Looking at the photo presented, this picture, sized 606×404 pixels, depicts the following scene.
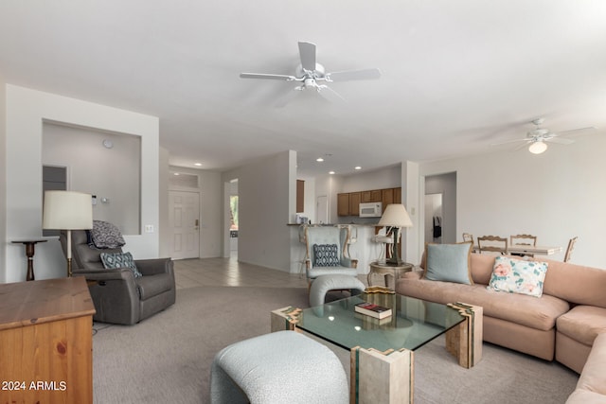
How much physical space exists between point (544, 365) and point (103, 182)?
6011mm

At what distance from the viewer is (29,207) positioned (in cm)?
339

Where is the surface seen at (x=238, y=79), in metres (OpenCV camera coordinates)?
(-0.68, -1.29, 3.12)

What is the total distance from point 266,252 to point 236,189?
4.59m

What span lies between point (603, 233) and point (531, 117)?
2588 mm

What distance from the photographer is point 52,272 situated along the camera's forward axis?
3.59 m

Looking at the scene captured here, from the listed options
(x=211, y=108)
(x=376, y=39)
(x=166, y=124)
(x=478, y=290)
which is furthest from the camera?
(x=166, y=124)

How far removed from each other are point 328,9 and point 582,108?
3954 millimetres

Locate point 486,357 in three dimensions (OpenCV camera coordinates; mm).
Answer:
(1523, 1291, 2473)

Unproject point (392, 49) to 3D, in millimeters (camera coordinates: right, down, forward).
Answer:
(770, -1312, 2561)

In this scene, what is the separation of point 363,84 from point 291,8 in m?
1.39

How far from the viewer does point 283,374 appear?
4.58ft

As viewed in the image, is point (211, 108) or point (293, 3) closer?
point (293, 3)

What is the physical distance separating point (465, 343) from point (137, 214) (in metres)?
4.48

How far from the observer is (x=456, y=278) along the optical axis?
3254 millimetres

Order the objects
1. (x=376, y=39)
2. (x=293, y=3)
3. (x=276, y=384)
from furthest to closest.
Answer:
(x=376, y=39), (x=293, y=3), (x=276, y=384)

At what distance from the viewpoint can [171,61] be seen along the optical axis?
2760 mm

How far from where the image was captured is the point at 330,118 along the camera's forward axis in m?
4.36

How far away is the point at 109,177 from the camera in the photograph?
4953mm

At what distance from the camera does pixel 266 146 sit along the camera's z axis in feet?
19.7

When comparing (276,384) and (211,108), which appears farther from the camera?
(211,108)

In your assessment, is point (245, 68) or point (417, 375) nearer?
point (417, 375)

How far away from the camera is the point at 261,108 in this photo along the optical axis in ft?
13.0
